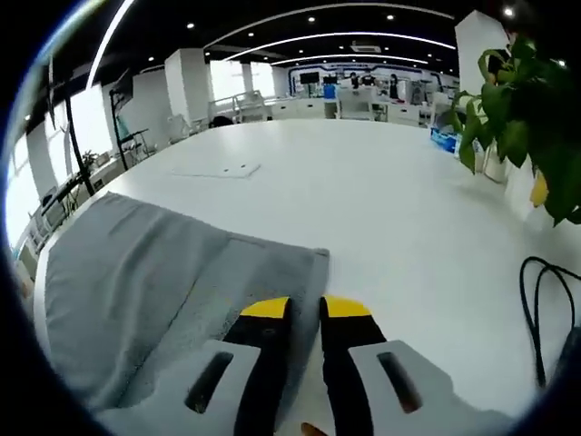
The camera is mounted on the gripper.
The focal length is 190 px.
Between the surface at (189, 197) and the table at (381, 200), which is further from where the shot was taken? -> the surface at (189, 197)
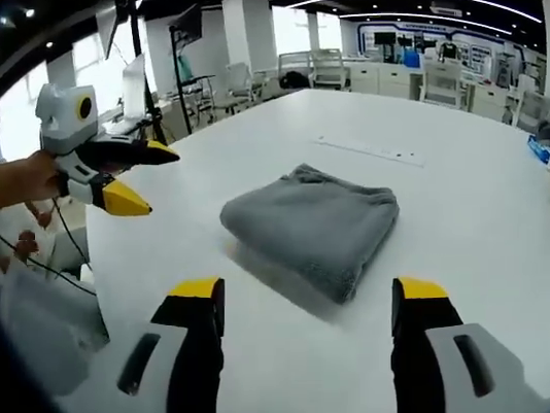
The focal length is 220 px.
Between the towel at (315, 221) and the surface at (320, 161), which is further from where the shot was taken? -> the surface at (320, 161)
